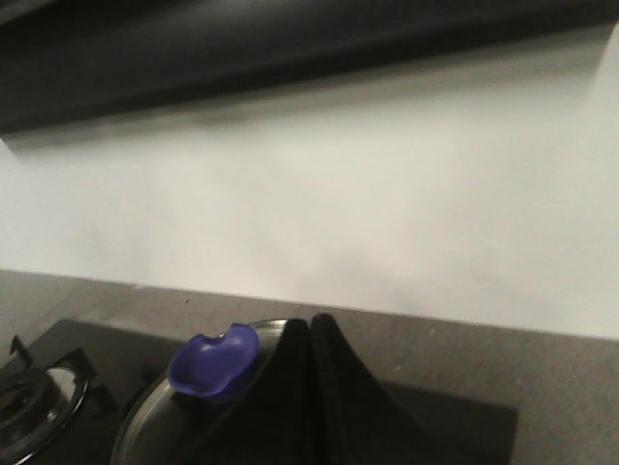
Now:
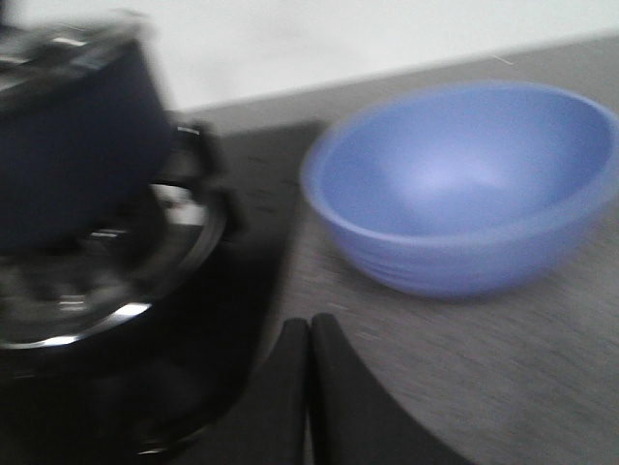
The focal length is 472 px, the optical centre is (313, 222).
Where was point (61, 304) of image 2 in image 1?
out of view
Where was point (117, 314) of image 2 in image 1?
out of view
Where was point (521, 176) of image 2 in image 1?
out of view
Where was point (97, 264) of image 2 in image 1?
out of view
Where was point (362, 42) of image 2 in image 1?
[586, 308]
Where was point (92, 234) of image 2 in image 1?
out of view
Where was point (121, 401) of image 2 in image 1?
out of view
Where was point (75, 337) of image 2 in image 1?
out of view
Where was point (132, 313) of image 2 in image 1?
out of view
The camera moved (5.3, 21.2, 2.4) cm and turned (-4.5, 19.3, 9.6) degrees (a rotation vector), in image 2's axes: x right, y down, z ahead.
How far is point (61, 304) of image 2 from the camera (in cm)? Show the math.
In image 1: out of view, so can't triangulate
Depth by eye: about 30.8 cm
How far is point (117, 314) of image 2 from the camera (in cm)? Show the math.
In image 1: out of view, so can't triangulate
Depth by eye: about 29.4 cm
